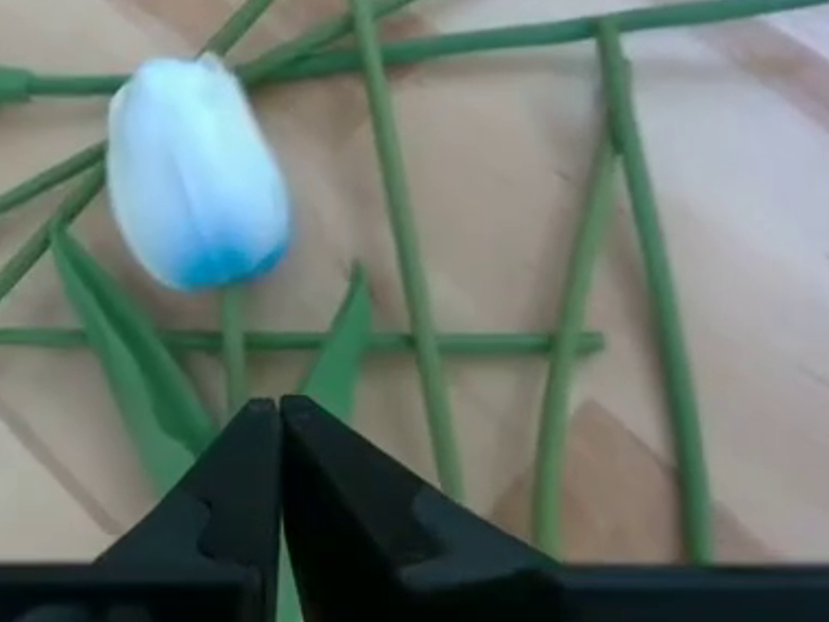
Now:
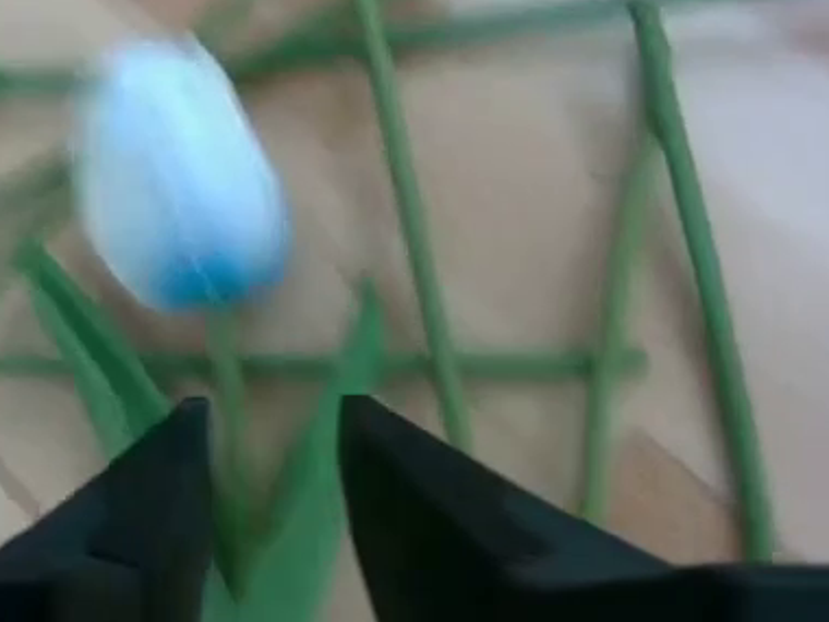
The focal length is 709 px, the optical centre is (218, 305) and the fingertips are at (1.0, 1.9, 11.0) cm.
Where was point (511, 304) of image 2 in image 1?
[485, 290]
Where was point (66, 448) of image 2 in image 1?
[87, 413]
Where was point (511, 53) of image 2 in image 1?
[490, 71]
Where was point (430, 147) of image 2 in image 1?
[418, 150]
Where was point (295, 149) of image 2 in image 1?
[297, 150]
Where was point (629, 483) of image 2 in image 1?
[585, 448]
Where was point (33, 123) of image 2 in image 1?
[58, 122]
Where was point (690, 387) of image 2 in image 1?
[641, 365]
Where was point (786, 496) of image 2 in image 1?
[721, 465]
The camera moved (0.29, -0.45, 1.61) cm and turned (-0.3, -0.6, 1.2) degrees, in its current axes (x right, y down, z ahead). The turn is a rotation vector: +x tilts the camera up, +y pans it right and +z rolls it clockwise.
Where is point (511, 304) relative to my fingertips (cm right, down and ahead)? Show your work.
Match in image 1: (485, 290)
Lens distortion: small
Without the rotation = (485, 290) rotated by (0.3, 0.6, -1.2) degrees = (493, 281)
Parallax in y = 281 − 304 = -23 px
Pixels from centre = 281 − 305 = -24 px
Depth = (focal length × move down − pixels from centre × move ahead) ÷ parallax = (709 × (-0.45) − (-24) × 1.61) ÷ (-23) = (-319.05 − (-38.64)) ÷ (-23) = -280.41 ÷ (-23) = 12.2 cm
Right of the camera = (x − centre x) × depth ÷ focal length = (511 − 218) × 12.2 ÷ 709 = 5.0 cm
Down from the camera = (y − centre y) × depth ÷ focal length = (304 − 305) × 12.2 ÷ 709 = 0.0 cm
From the fingertips = (right, down, depth) − fingertips = (5.0, 0.0, 12.2) − (1.0, 1.9, 11.0) = (4.0, -1.9, 1.2) cm
Between the fingers? no
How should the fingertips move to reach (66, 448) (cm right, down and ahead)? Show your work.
Match in image 1: (87, 413)
Lens distortion: small
Without the rotation = (87, 413) rotated by (0.3, 0.6, -1.2) degrees = (97, 412)
Parallax in y = 412 − 448 = -36 px
Pixels from centre = 412 − 305 = 107 px
Depth = (focal length × move down − pixels from centre × move ahead) ÷ parallax = (709 × (-0.45) − 107 × 1.61) ÷ (-36) = (-319.05 − 172.27) ÷ (-36) = -491.32 ÷ (-36) = 13.6 cm
Right of the camera = (x − centre x) × depth ÷ focal length = (66 − 218) × 13.6 ÷ 709 = -2.9 cm
Down from the camera = (y − centre y) × depth ÷ focal length = (448 − 305) × 13.6 ÷ 709 = 2.7 cm
From the fingertips = (right, down, depth) − fingertips = (-2.9, 2.7, 13.6) − (1.0, 1.9, 11.0) = (-3.9, 0.8, 2.6) cm
Between the fingers? no
